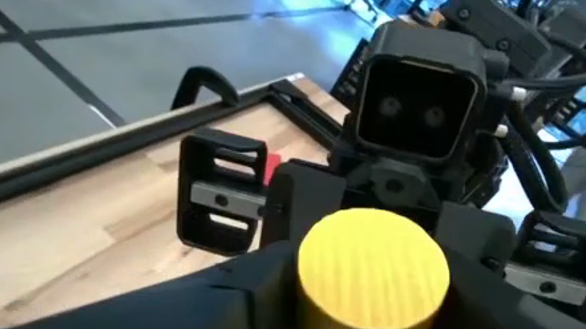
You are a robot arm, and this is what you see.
If you measured from the camera, would the spot at <249, 114> or the spot at <144, 84> be closer?
A) the spot at <249, 114> B) the spot at <144, 84>
Answer:
A)
Using depth, how far is the spot at <253, 72> from the spot at <249, 114>?
A) 1524 mm B) 4572 mm C) 3170 mm D) 2198 mm
Answer:
D)
How far from the spot at <215, 167> is the spot at <494, 15>?
A) 49 mm B) 171 mm C) 74 mm D) 113 mm
Answer:
B)
How far into the scene is the spot at <253, 72>, counting from the camera?
A) 1783 mm B) 2873 mm
Answer:
B)
